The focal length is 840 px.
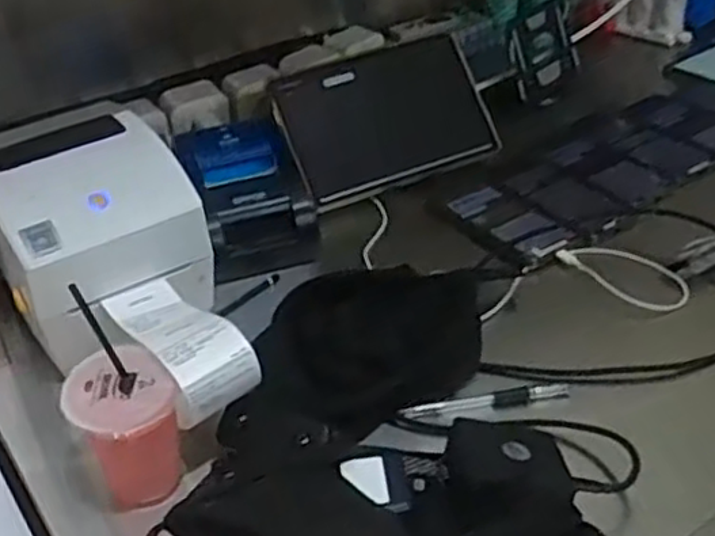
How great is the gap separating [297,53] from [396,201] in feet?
1.061

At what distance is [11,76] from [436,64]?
553 millimetres

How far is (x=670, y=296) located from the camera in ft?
2.844

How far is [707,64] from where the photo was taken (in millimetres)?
1440

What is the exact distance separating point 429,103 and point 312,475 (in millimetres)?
611

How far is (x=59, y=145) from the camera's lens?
79.1 cm

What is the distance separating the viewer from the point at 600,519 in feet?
2.314

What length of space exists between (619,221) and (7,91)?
0.767 metres

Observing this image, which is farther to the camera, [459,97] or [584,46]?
[584,46]

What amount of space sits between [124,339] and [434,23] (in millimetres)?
903

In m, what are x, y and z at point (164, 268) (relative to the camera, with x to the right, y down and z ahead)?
(-0.177, 0.000, 0.750)

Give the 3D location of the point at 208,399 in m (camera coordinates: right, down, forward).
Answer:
(-0.113, 0.098, 0.617)

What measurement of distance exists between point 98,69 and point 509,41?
23.13 inches

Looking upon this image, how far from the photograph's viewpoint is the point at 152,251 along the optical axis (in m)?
0.741

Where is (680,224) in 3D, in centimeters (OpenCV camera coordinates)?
(33.2, -4.5, 92.6)

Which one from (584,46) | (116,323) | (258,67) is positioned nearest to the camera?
(116,323)

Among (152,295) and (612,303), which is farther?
(612,303)

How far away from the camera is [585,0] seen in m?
1.454

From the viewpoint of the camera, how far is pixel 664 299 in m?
0.869

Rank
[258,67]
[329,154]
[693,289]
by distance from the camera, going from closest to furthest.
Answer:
[693,289] → [329,154] → [258,67]

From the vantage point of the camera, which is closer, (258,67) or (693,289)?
(693,289)

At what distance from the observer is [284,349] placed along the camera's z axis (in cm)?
73.5

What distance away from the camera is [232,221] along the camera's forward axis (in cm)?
87.4
